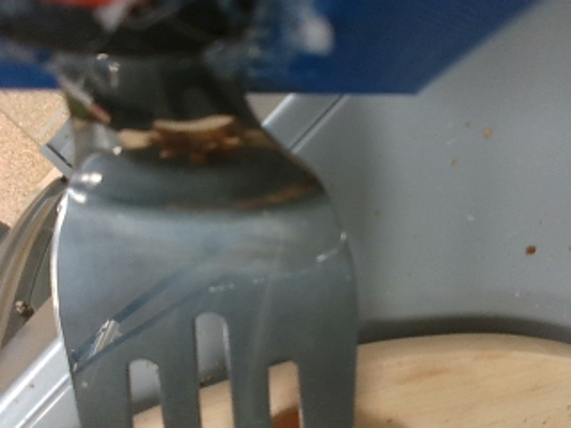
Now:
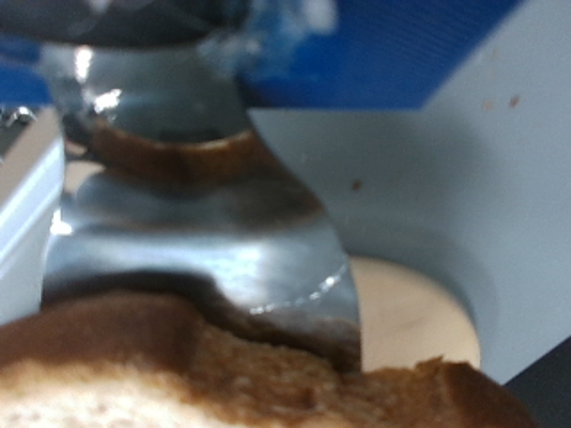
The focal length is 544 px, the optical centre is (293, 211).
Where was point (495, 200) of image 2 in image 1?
out of view
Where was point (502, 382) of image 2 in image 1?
out of view
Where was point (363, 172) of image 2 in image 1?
[538, 232]
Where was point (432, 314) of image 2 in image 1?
out of view
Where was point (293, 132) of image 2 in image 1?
[460, 183]
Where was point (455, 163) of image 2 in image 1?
out of view
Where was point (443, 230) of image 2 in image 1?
out of view
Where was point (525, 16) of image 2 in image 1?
out of view
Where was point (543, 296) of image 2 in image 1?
out of view
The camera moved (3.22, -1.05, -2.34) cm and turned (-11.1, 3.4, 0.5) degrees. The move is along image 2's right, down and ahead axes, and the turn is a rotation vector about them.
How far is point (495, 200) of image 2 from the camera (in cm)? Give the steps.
Match in image 1: out of view, so can't triangulate
Depth ≈ 17.3 cm
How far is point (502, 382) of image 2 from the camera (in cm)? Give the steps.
Match in image 1: out of view, so can't triangulate
Depth ≈ 21.8 cm
